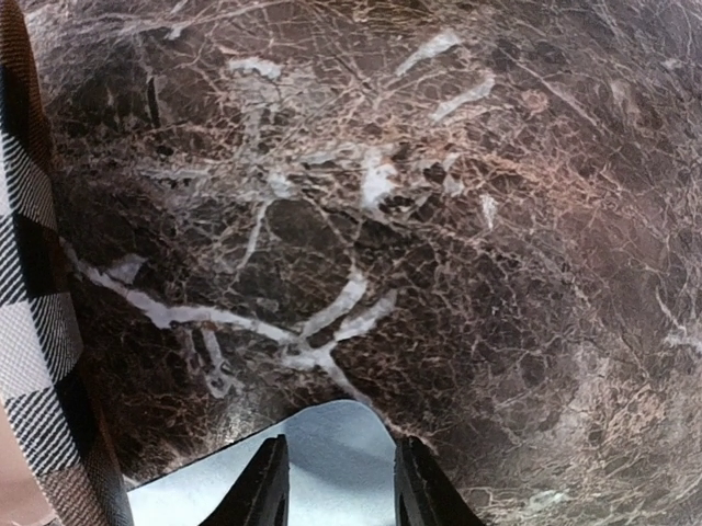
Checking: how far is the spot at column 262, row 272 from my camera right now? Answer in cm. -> 9.6 centimetres
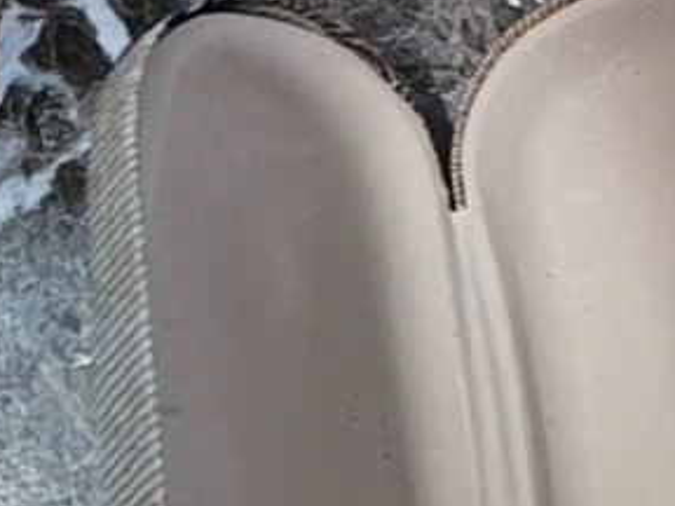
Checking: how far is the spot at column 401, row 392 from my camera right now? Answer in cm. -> 11.6 centimetres
